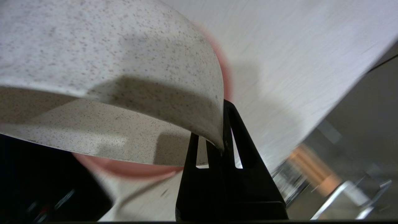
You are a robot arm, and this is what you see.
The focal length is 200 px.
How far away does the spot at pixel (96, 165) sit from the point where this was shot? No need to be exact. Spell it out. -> two hundred forty-one millimetres
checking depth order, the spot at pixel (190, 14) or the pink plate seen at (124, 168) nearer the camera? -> the pink plate seen at (124, 168)
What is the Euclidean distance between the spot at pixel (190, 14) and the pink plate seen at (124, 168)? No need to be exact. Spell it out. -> two hundred thirty millimetres
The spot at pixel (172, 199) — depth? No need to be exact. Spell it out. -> two hundred twenty-six millimetres
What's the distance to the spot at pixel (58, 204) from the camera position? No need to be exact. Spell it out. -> two hundred twenty-six millimetres
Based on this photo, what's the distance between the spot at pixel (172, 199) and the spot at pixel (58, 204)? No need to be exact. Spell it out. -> one hundred thirty millimetres
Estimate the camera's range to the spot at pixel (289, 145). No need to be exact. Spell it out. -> two hundred thirty-four millimetres
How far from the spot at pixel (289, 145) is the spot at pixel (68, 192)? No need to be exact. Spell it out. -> two hundred sixty-two millimetres
